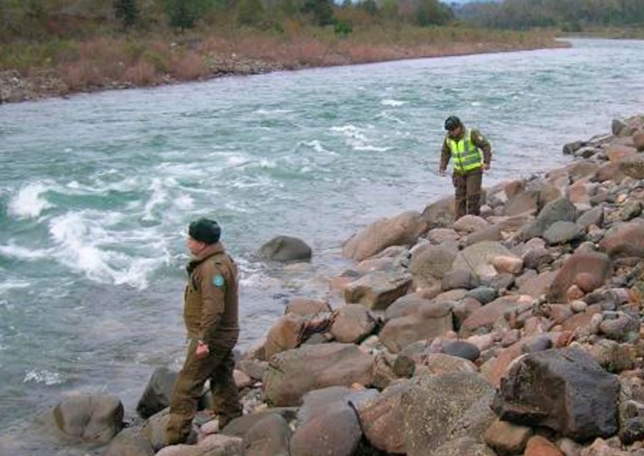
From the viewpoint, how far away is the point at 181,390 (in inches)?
273

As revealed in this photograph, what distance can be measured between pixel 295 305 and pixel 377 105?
839 inches

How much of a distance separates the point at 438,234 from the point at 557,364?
26.1ft

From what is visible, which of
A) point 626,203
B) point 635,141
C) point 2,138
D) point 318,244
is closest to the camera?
point 626,203

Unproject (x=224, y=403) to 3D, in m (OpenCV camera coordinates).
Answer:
(-0.80, 1.45, 7.16)

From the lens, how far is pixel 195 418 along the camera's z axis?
756 centimetres

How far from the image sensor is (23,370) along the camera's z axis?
9.10 metres

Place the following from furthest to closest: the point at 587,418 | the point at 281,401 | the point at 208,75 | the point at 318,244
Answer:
the point at 208,75 > the point at 318,244 > the point at 281,401 > the point at 587,418

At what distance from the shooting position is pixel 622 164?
1398cm

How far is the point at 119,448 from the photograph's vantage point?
7016 mm

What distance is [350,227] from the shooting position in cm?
1513

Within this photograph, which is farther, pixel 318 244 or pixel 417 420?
pixel 318 244

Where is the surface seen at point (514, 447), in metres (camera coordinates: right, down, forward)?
(1.12, 1.27, 5.02)

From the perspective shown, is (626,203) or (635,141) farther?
(635,141)

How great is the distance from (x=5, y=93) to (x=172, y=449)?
30.3 metres

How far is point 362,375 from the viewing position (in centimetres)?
750

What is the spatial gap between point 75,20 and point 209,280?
53390 millimetres

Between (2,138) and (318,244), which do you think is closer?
(318,244)

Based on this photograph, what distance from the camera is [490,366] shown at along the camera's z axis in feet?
21.8

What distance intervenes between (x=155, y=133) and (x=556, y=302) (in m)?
18.3

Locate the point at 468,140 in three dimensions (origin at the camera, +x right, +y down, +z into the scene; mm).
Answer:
(2098, -1256, 12398)

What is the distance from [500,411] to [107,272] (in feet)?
27.6

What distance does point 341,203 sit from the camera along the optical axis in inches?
666
